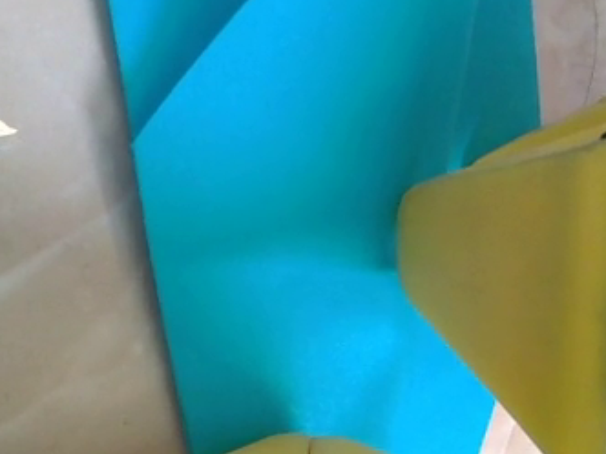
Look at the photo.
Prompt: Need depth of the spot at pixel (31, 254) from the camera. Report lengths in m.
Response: 0.073 m.

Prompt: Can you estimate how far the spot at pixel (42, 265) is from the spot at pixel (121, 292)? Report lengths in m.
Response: 0.010 m.

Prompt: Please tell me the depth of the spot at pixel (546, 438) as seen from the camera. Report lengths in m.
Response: 0.070 m.

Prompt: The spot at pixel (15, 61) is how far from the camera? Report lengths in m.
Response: 0.070 m.

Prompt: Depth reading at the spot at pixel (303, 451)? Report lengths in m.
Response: 0.084 m.

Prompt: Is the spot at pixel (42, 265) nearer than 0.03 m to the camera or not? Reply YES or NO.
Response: NO.

